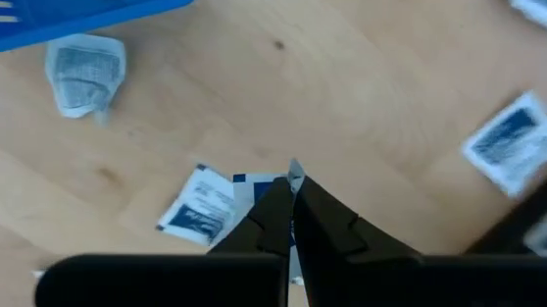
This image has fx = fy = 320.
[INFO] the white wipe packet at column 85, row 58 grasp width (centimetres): 4
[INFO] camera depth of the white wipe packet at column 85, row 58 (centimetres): 17
